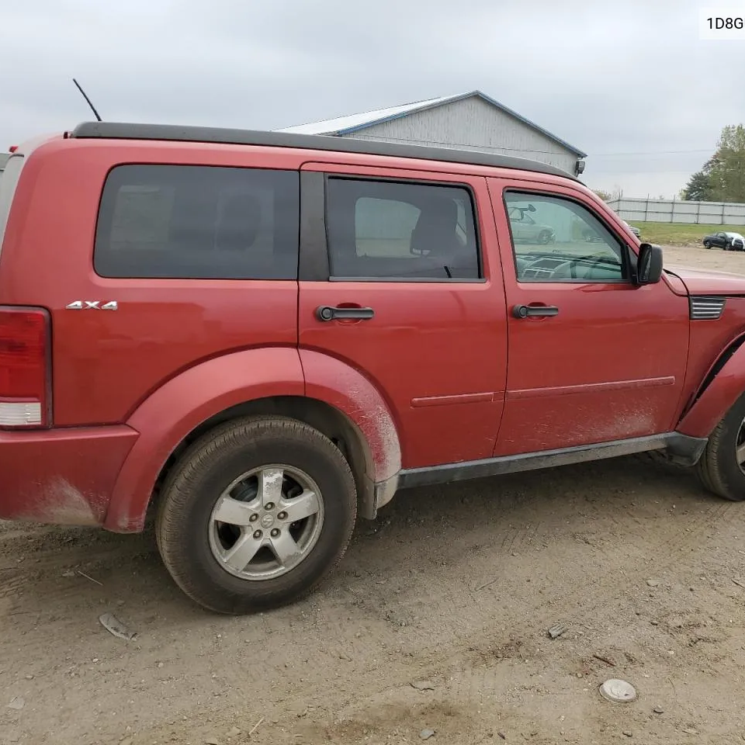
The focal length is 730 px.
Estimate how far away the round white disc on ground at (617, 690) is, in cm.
278.3
